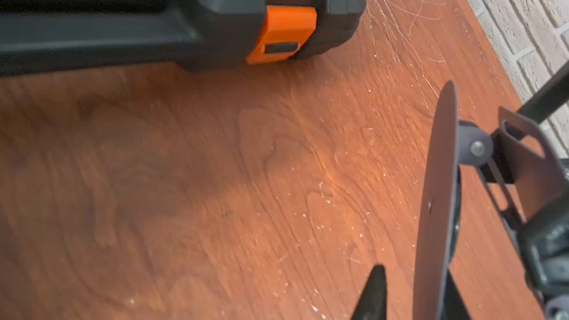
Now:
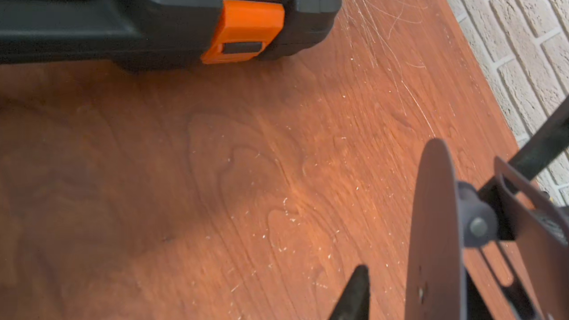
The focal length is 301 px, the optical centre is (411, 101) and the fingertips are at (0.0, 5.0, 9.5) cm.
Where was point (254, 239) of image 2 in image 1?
[296, 218]
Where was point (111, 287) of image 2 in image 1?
[185, 252]
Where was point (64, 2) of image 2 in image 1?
[142, 14]
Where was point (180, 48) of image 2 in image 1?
[231, 50]
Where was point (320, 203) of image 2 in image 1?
[351, 187]
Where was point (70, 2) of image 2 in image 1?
[146, 15]
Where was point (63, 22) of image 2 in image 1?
[144, 31]
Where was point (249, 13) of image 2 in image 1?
[288, 17]
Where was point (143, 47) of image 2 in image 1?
[202, 50]
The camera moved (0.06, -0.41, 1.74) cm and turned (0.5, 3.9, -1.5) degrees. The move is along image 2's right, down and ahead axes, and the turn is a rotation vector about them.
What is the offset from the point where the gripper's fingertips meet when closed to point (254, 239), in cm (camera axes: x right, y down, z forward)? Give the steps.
In image 1: (296, 218)
Lens distortion: small
With the camera's turn undone = (296, 218) rotated by (-0.5, -3.9, 1.5) degrees = (268, 221)
Parallax in y = 221 - 239 = -18 px
Pixels from centre = 221 - 101 = 120 px
Depth = (focal length * move down - pixels from centre * move ahead) / parallax = (301 * (-0.41) - 120 * 1.74) / (-18) = (-123.41 - 208.8) / (-18) = -332.21 / (-18) = 18.5 cm
Right of the camera ≈ -9.7 cm
Down from the camera ≈ 7.9 cm
From the fingertips = (right, down, depth) - fingertips = (-9.7, 7.9, 18.5) - (0.0, 5.0, 9.5) = (-9.7, 2.9, 9.0) cm
Between the fingers? no
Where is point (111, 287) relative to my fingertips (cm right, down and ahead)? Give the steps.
In image 1: (185, 252)
Lens distortion: small
With the camera's turn undone = (185, 252) rotated by (-0.5, -3.9, 1.5) degrees = (146, 257)
Parallax in x = 146 - 111 = 35 px
Pixels from centre = 146 - 411 = -265 px
Depth = (focal length * move right - pixels from centre * move ahead) / parallax = (301 * 0.06 - (-265) * 1.74) / 35 = (18.06 - (-461.1)) / 35 = 479.16 / 35 = 13.7 cm
Right of the camera ≈ -13.7 cm
Down from the camera ≈ 7.9 cm
From the fingertips = (right, down, depth) - fingertips = (-13.7, 7.9, 13.7) - (0.0, 5.0, 9.5) = (-13.7, 2.9, 4.2) cm
Between the fingers? no
